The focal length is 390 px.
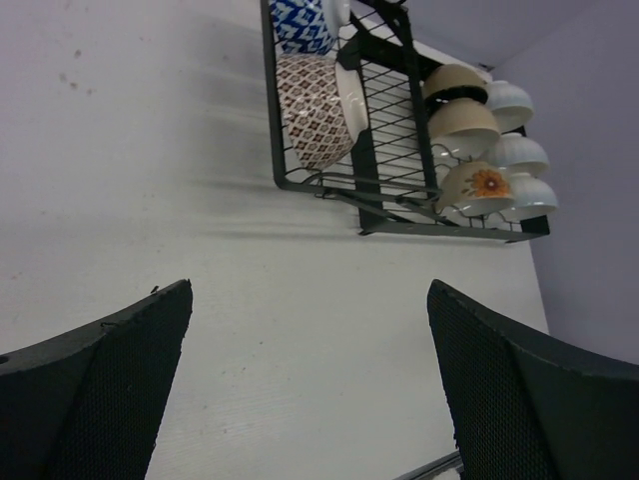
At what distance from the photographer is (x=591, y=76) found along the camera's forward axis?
2.477ft

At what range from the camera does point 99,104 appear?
1.284ft

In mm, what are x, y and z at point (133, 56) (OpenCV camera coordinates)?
(-212, -204, 423)

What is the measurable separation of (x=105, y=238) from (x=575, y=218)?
824 mm

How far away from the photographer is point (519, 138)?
2.131ft

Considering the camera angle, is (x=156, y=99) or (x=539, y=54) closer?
(x=156, y=99)

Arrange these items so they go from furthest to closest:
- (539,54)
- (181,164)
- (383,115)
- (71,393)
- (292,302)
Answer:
(539,54)
(383,115)
(292,302)
(181,164)
(71,393)

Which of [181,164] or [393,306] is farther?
[393,306]

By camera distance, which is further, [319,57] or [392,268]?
[392,268]

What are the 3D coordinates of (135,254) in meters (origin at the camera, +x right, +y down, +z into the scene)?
(-0.186, 0.011, 0.378)

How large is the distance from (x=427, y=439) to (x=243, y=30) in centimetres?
60.4

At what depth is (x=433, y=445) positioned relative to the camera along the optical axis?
0.531 meters

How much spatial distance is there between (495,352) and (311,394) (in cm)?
38.7

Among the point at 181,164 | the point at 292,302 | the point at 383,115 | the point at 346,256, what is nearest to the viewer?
the point at 181,164

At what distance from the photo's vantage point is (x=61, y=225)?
0.349 m

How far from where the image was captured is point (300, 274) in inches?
18.74

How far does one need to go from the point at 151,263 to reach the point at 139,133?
139 millimetres

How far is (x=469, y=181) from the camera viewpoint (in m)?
0.555

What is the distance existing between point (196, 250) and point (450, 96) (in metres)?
0.447

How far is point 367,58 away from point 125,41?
0.337 metres

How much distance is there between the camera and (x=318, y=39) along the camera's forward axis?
0.393 meters

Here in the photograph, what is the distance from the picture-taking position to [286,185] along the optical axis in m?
0.352

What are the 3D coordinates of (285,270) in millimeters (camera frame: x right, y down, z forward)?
(-49, 33, 466)
